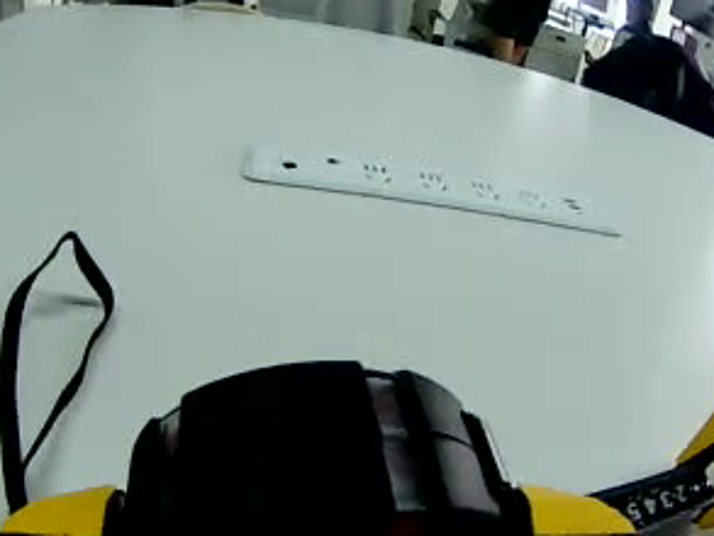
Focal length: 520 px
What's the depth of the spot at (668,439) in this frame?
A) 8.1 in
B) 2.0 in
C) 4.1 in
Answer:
A
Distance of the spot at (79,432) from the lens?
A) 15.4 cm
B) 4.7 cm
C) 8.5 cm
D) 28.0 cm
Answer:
A
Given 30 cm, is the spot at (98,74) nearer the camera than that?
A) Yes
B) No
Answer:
B
